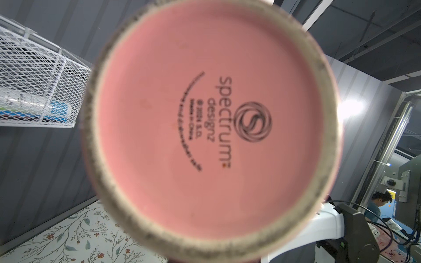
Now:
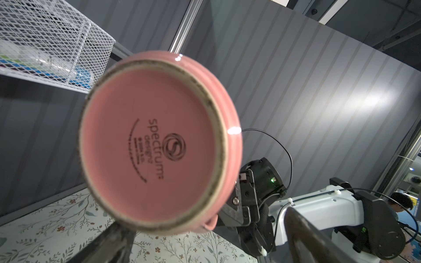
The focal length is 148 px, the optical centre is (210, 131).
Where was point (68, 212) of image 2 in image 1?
[45, 250]
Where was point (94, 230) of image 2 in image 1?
out of view
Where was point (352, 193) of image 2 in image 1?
[333, 206]
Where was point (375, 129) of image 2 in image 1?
[352, 137]
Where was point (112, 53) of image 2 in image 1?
hidden
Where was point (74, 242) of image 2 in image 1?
out of view
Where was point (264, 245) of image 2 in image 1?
out of view
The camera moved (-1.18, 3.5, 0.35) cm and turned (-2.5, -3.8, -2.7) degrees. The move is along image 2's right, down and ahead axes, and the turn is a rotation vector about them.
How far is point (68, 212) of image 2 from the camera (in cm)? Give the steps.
In image 1: (45, 250)
Lens distortion: small, but non-square pixels can throw off triangulation
Depth ≈ 41.4 cm
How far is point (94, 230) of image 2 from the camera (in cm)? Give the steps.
In image 1: out of view, so can't triangulate
Depth ≈ 41.1 cm
